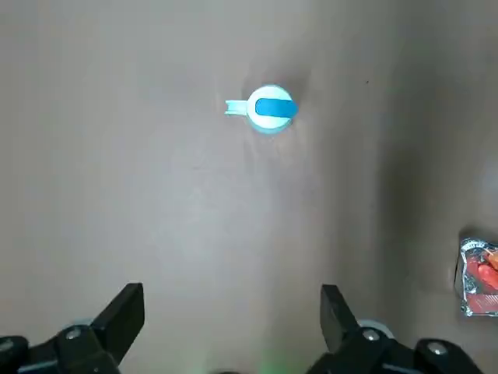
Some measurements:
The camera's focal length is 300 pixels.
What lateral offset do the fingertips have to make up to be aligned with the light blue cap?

Right 3.0 centimeters

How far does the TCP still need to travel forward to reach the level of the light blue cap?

About 25.3 centimeters

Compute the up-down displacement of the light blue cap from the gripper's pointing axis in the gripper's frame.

Up 12.6 centimeters

